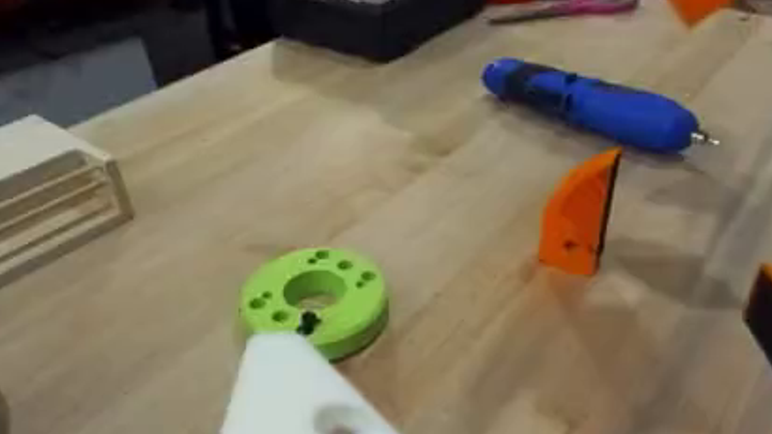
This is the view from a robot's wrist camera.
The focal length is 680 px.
How wide does the screwdriver measure?
roughly 0.044 m
What's the overall length of the screwdriver?
I'd say 0.214 m.
depth check: the screwdriver vs the holder, which is farther
That would be the screwdriver.
